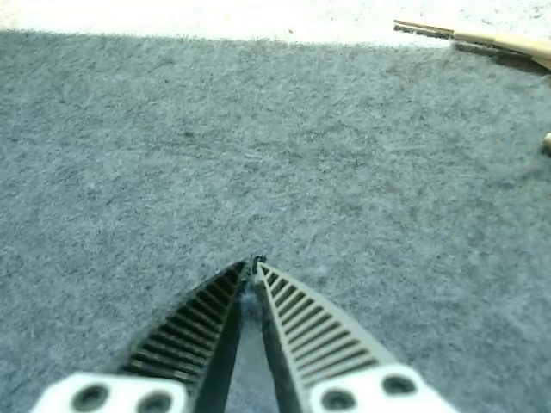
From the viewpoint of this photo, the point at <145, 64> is 261 millimeters away.
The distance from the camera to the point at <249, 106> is 226 millimeters.
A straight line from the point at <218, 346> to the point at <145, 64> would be 223 millimeters long.
